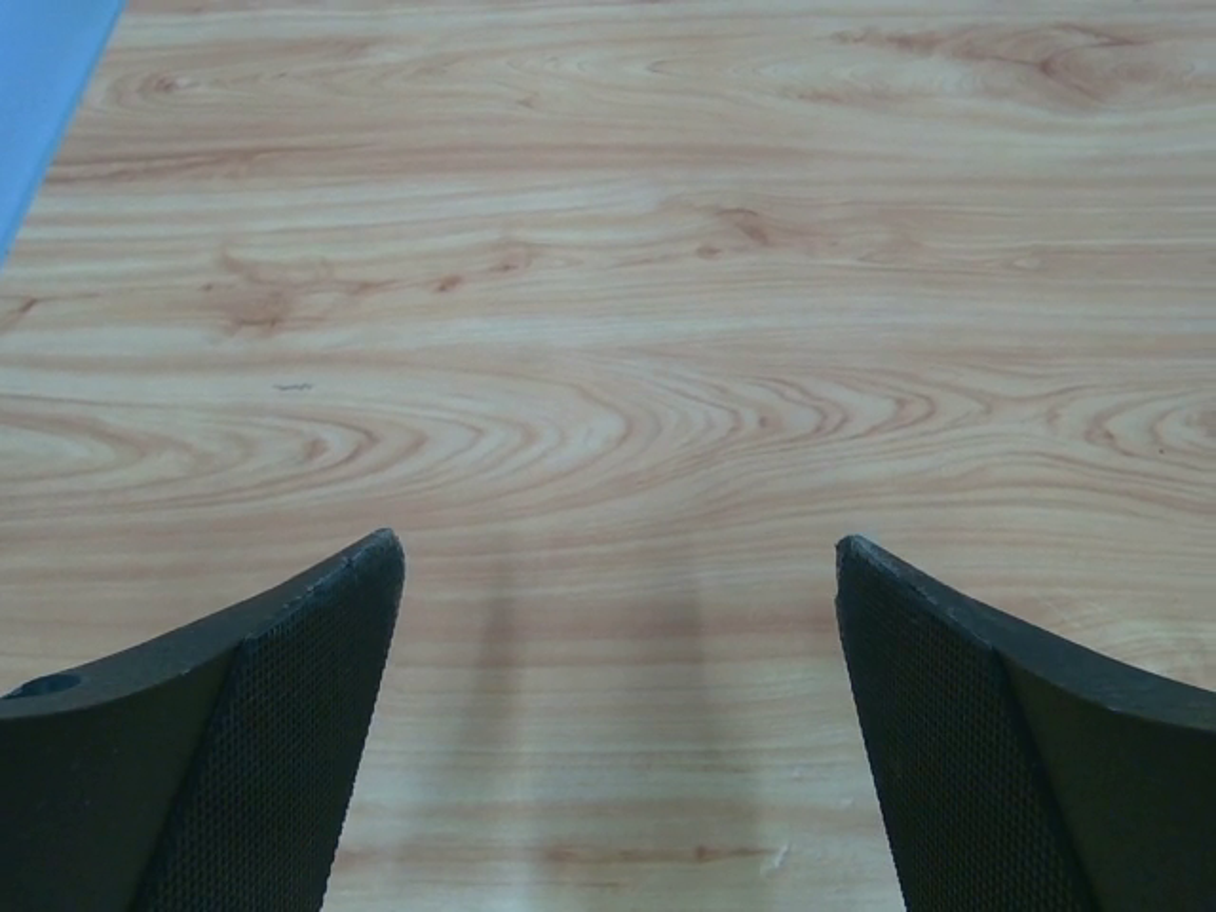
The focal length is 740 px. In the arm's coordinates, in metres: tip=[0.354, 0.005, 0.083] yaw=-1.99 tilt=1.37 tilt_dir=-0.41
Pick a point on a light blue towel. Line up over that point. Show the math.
Light blue towel: pixel (52, 38)
Going straight down, the gripper lands at: (630, 653)
Error right in the picture ≈ -0.273 m
Error up in the picture ≈ 0.289 m
Picture right, in the arm's axes = (cos(yaw), sin(yaw)) = (cos(-1.99), sin(-1.99)) = (-0.407, -0.913)
Picture up, in the arm's axes = (-sin(yaw), cos(yaw)) = (0.913, -0.407)
Move = error right × picture right + error up × picture up = -0.273 × (-0.407, -0.913) + 0.289 × (0.913, -0.407) = (0.375, 0.132) m
Target = tip + move = (0.354, 0.005) + (0.375, 0.132) = (0.729, 0.137) m
Length of the move = √(0.375² + 0.132²) = 0.398 m
Lined up before the move (within 0.02 m)? 0.398 ≥ 0.02, so no
